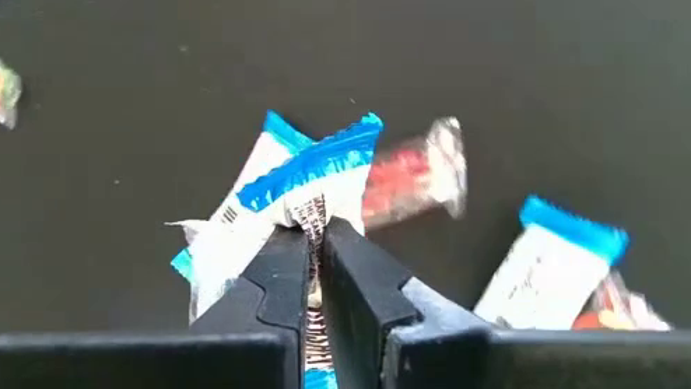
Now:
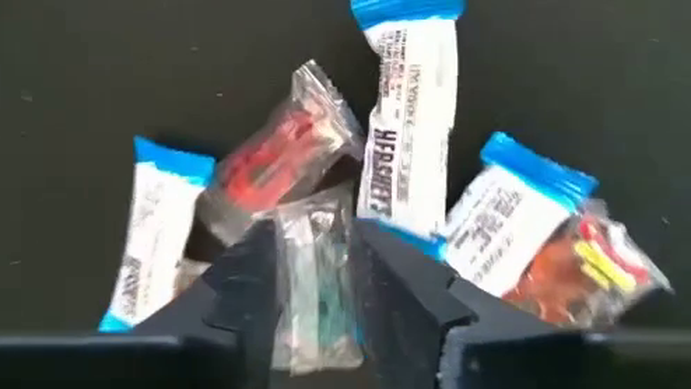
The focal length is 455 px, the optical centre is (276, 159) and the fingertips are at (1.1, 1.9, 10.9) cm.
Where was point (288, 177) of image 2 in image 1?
[387, 200]
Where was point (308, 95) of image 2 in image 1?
[438, 145]
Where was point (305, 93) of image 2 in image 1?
[437, 142]
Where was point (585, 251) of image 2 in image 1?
[609, 319]
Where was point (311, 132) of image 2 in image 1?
[425, 175]
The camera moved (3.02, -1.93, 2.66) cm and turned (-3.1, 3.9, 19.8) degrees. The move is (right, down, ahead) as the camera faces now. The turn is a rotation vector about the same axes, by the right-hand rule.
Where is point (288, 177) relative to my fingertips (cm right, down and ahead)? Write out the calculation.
In image 1: (387, 200)
Lens distortion: small
Corrected for the turn = (387, 200) rotated by (3.1, -3.9, -19.8) degrees = (358, 141)
Disparity in x = 358 - 288 = 70 px
Pixels from centre = 358 - 276 = 82 px
Depth = (focal length * move right - pixels from centre * move ahead) / disparity = (455 * 3.02 - 82 * 2.66) / 70 = (1374.1 - 218.12) / 70 = 1155.98 / 70 = 16.5 cm
Right of the camera = (x - centre x) * depth / focal length = (288 - 276) * 16.5 / 455 = 0.4 cm
Down from the camera = (y - centre y) * depth / focal length = (177 - 159) * 16.5 / 455 = 0.7 cm
Offset = (right, down, depth) - fingertips = (0.4, 0.7, 16.5) - (1.1, 1.9, 10.9) = (-0.7, -1.2, 5.6) cm
Is that point where the fingertips would close? no
